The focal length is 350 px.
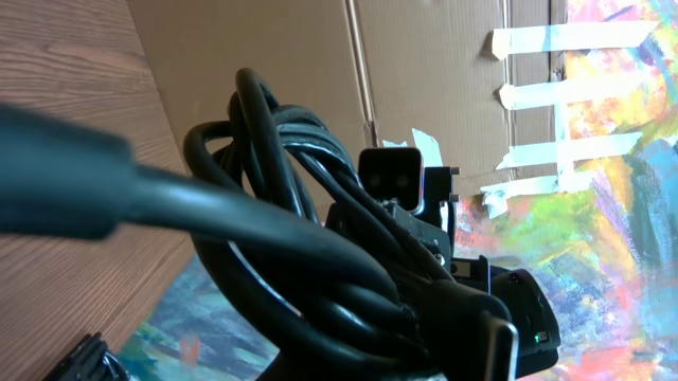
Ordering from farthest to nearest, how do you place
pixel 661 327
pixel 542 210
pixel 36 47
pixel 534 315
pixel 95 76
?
pixel 661 327
pixel 542 210
pixel 95 76
pixel 36 47
pixel 534 315

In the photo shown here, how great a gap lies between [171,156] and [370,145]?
436 millimetres

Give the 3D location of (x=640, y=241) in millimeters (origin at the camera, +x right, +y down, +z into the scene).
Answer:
(756, 128, 858)

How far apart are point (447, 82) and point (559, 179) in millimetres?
362

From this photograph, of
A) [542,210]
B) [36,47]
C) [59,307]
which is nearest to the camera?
[59,307]

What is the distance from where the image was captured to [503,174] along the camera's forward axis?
2.632 feet

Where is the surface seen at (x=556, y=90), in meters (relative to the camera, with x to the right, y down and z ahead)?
(0.467, -0.217, 0.736)

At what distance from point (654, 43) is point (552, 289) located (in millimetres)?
609

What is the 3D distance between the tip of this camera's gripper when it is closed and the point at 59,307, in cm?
48.4

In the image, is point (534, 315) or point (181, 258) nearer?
point (534, 315)

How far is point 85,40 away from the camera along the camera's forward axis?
21.53 inches

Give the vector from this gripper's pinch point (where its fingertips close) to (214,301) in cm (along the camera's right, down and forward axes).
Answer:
(-34.3, 26.8, 84.4)

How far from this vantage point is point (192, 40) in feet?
2.315

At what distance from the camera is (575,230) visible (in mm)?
852

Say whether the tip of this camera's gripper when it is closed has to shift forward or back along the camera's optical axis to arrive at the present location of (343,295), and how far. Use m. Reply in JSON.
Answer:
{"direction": "back", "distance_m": 0.020}

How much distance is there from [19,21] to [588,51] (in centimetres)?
96.9

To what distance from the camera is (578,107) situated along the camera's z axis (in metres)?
0.748

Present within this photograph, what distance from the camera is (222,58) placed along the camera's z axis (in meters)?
0.716

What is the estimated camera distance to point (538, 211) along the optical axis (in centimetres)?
83.6

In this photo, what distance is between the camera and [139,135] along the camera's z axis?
0.643 m

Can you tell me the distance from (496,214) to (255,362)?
0.791m

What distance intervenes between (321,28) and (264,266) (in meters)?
0.716

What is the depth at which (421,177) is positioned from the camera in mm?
220

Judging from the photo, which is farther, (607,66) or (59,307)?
(607,66)

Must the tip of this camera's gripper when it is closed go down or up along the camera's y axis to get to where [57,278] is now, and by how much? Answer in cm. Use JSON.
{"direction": "down", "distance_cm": 7.5}

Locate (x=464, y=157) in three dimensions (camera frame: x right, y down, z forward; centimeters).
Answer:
(28.5, -7.8, 78.8)

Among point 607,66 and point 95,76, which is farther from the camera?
point 607,66
